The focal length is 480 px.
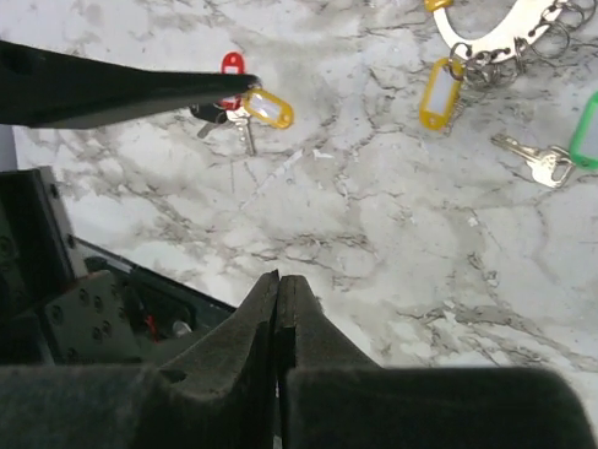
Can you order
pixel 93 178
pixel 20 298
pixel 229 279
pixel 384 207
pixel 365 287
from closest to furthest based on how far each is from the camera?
pixel 20 298, pixel 384 207, pixel 365 287, pixel 229 279, pixel 93 178

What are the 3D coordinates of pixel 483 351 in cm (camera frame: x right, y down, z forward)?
(13.8, 9.5, 35.8)

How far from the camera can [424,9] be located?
12.46 inches

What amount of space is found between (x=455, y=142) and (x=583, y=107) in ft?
0.26

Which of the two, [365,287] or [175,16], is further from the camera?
[175,16]

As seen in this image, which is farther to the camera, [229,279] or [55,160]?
[55,160]

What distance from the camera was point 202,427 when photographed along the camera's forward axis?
0.04m

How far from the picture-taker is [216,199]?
0.47 metres

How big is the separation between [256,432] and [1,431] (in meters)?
0.04

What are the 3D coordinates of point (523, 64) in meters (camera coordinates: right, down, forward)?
(0.138, -0.098, 0.293)

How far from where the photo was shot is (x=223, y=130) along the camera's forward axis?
0.44 m

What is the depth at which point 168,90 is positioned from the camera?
0.15 m

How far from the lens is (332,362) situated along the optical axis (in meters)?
0.08

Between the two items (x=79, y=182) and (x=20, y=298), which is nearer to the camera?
(x=20, y=298)

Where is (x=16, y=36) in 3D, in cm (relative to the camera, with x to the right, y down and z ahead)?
(-34.6, -23.0, 58.7)

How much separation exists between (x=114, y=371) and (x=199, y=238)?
1.555 feet

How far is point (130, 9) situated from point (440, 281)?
384mm

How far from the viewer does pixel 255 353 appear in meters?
0.09

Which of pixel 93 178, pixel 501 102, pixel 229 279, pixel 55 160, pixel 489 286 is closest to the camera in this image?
pixel 501 102

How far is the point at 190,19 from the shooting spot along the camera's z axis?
1.407 ft

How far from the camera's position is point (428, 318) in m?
0.38

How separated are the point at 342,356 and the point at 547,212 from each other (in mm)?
274

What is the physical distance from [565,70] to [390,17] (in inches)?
4.67
